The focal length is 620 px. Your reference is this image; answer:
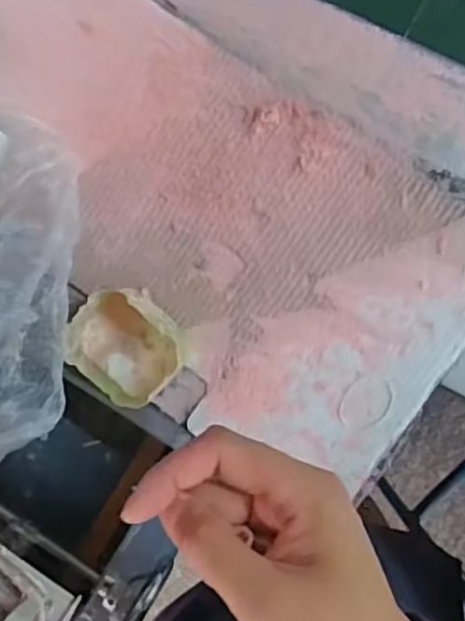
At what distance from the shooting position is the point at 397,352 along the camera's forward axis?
1.753 feet

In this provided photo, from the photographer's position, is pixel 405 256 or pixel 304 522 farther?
pixel 405 256

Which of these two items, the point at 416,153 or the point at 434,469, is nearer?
the point at 416,153

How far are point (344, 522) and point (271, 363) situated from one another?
31.2cm

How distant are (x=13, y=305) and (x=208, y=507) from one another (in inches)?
10.93

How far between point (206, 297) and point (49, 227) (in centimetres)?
14.9

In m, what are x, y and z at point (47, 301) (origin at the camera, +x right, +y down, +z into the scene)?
(-0.150, -0.007, 0.497)

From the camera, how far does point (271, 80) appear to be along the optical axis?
53.8 cm

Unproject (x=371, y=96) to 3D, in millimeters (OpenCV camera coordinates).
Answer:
(119, -183, 541)

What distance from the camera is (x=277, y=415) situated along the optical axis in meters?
0.547

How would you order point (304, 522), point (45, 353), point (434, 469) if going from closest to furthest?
point (304, 522)
point (45, 353)
point (434, 469)

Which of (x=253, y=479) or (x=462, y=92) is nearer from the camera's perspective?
(x=253, y=479)

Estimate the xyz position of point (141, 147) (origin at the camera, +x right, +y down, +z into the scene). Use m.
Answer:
(-0.082, -0.146, 0.554)

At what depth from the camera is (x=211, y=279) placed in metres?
0.555

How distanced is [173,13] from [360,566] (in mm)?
484

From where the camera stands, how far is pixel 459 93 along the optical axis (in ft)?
1.727

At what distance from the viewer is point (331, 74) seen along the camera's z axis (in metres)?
0.546

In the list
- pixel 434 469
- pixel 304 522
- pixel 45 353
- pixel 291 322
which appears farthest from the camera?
pixel 434 469

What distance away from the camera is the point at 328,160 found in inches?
21.00

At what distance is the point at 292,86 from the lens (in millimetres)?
536

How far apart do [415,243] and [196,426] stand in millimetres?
246

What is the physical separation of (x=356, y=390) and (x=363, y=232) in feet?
0.444

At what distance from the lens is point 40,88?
1.809ft
